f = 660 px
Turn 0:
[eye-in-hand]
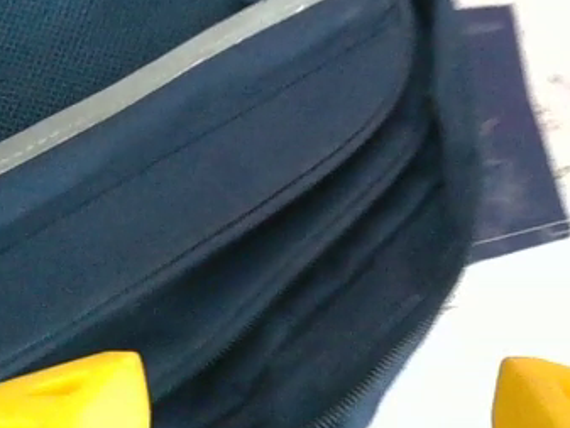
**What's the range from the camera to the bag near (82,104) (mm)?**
About 207 mm

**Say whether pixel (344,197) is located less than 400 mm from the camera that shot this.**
Yes

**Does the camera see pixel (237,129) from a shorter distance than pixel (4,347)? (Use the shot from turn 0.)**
No

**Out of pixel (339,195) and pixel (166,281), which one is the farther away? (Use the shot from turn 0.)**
Pixel (339,195)

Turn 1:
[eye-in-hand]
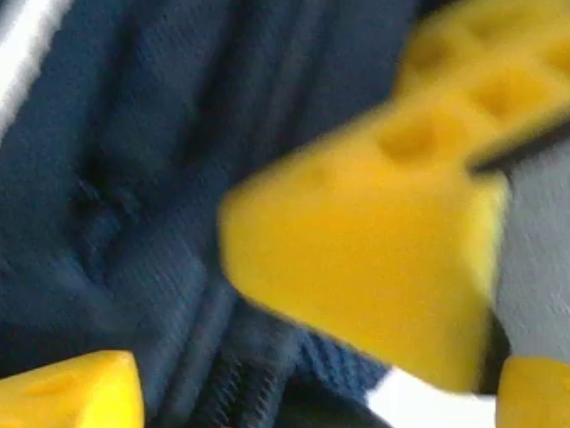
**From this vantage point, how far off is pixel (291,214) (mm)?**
About 85 mm

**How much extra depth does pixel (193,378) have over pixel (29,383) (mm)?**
About 20 mm

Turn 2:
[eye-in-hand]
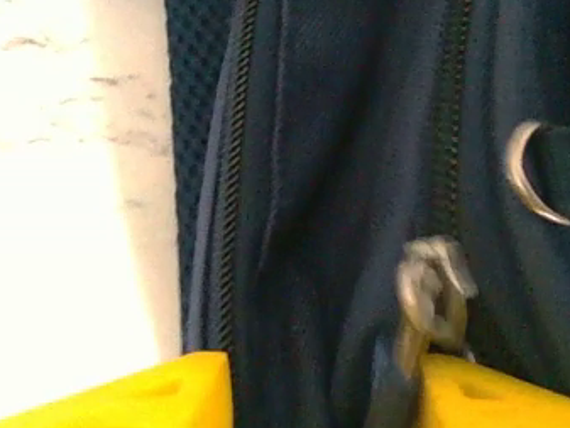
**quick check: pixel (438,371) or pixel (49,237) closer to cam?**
Pixel (438,371)

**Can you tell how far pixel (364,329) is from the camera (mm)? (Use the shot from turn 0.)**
About 211 mm

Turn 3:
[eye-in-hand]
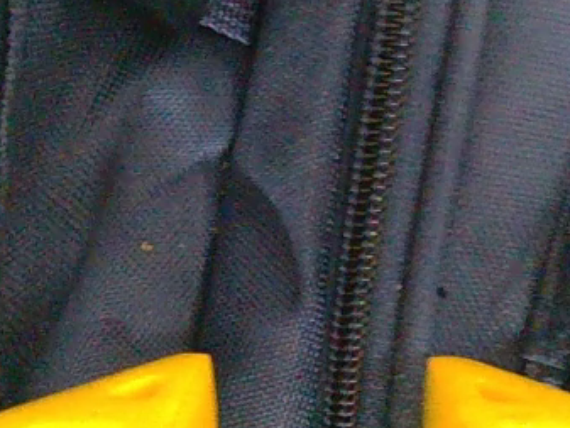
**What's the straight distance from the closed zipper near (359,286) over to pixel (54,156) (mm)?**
About 43 mm

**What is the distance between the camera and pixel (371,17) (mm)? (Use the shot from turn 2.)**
About 123 mm

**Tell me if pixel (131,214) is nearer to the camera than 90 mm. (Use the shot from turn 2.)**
No

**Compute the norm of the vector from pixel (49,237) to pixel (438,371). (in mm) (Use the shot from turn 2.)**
About 106 mm

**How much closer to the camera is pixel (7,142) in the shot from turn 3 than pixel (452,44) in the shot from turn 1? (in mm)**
21 mm

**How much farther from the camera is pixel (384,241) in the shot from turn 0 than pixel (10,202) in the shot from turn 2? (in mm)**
74 mm

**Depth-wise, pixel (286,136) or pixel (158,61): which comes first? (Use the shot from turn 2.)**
Pixel (286,136)

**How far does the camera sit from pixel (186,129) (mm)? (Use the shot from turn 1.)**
About 93 mm

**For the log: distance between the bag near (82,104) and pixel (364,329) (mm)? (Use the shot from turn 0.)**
About 113 mm

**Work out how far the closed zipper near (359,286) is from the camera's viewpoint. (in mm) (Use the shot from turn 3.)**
About 87 mm

